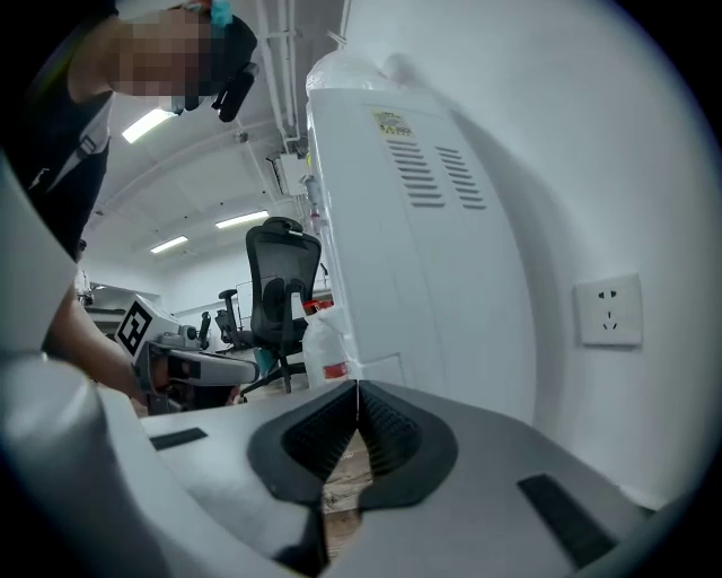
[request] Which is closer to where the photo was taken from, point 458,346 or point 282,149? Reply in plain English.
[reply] That would be point 458,346.
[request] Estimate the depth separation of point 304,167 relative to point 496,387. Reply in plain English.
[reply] 209.6 cm behind.
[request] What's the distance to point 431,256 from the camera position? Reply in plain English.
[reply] Estimated at 17.2 cm.
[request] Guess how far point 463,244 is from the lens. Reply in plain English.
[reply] It's about 18.3 cm away.
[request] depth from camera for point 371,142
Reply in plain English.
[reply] Estimated at 17.8 cm.
